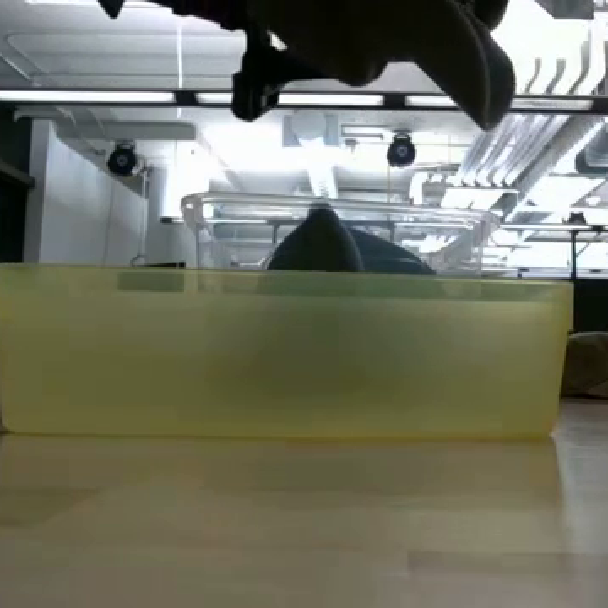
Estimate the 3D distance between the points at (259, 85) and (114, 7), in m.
0.130
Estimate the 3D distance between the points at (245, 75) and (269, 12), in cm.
4.9
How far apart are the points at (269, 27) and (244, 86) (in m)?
0.049
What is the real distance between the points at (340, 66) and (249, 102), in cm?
7.8
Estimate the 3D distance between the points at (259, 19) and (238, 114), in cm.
7.3
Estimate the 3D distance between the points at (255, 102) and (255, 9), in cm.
6.5
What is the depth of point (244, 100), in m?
0.437
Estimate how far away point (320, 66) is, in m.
0.416
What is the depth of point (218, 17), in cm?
41.7
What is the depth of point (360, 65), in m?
0.420
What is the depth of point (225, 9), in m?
0.402
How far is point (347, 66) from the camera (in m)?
0.417
